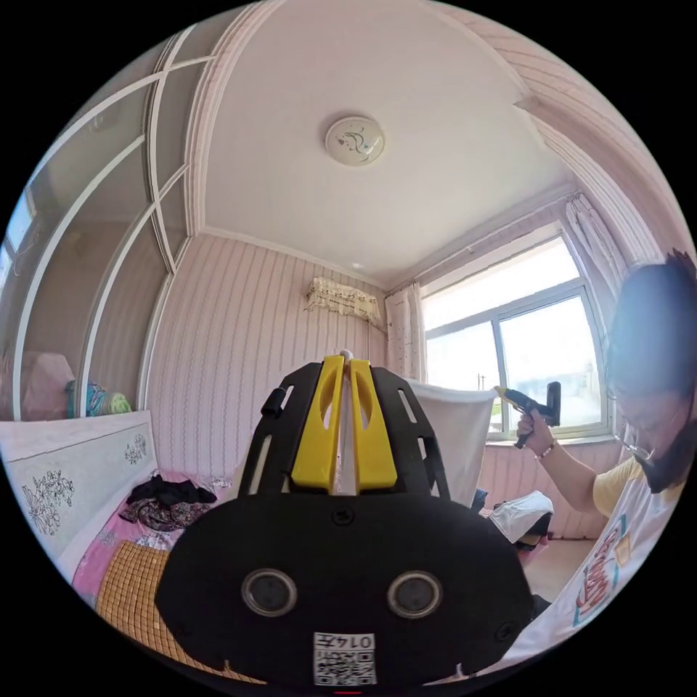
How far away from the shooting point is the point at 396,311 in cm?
256.2

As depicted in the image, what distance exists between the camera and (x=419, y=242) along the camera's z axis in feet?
6.652

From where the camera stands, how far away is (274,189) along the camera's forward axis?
4.416 ft

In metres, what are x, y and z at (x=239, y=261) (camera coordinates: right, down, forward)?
(-1.150, -0.985, 1.810)

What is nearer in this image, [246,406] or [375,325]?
[246,406]

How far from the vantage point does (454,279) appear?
7.653 ft

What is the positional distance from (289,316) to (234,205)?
4.114 feet

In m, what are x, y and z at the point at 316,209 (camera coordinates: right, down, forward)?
(-0.305, -1.351, 1.593)

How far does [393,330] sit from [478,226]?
5.311 ft

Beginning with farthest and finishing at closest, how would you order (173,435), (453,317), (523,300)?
(453,317)
(523,300)
(173,435)

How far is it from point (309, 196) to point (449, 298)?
6.757ft

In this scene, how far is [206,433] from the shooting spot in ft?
4.649

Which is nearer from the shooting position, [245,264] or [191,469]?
[191,469]

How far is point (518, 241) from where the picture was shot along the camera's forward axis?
1.524 metres

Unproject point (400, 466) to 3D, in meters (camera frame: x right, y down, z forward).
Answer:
(0.017, 0.038, 0.064)

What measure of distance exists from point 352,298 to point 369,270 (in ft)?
1.716

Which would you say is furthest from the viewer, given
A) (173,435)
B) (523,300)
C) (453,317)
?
(453,317)

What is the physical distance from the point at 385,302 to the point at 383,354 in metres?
0.756

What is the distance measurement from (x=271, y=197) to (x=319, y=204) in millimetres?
435

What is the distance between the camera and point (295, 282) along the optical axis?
2.104 meters

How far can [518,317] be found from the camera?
1.767 m

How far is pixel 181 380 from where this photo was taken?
1388 mm
